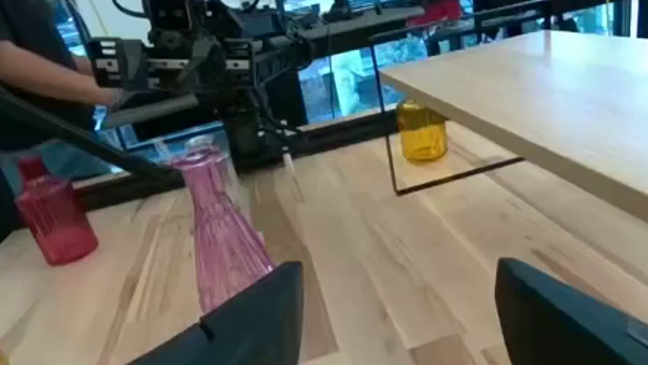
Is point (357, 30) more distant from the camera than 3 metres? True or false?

False.

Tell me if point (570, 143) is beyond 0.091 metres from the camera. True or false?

True.

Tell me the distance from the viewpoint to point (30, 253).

0.631 metres.

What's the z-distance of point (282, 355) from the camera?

0.084 metres.

